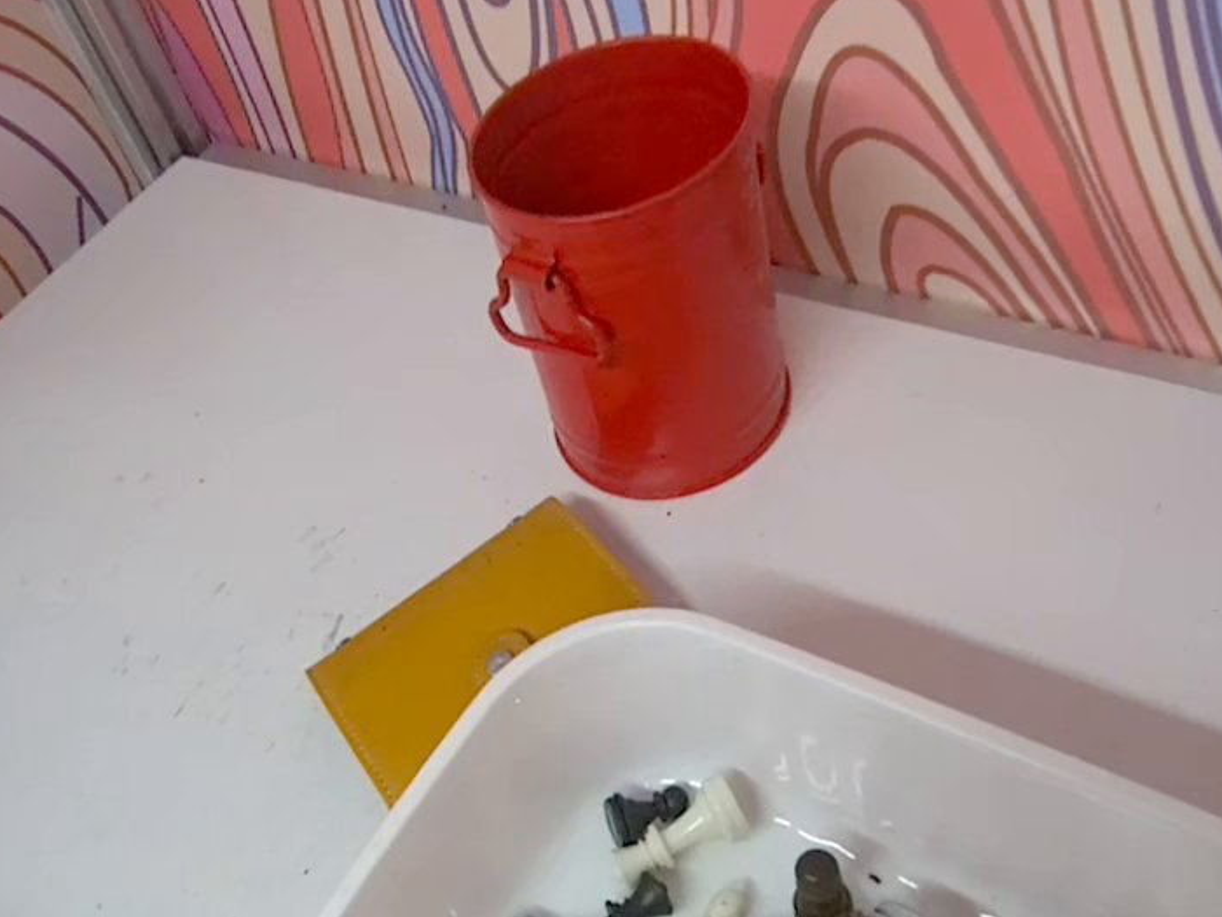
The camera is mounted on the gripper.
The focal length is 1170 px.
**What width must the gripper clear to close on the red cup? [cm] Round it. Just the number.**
9

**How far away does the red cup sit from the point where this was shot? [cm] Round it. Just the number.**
43

